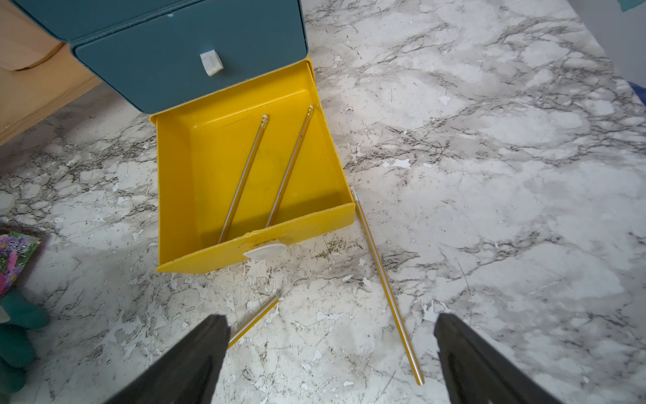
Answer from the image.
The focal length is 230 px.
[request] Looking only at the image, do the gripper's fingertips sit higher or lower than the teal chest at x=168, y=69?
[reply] lower
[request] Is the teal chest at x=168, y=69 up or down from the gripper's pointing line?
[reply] up
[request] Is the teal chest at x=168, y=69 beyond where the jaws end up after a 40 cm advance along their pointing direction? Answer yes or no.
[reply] no
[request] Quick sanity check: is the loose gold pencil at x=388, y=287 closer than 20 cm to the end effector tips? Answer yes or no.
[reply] yes
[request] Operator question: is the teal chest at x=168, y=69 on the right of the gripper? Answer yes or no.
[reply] no
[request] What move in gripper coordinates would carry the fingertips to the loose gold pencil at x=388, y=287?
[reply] 6.2 cm to the right / 8.5 cm down / 10.4 cm forward
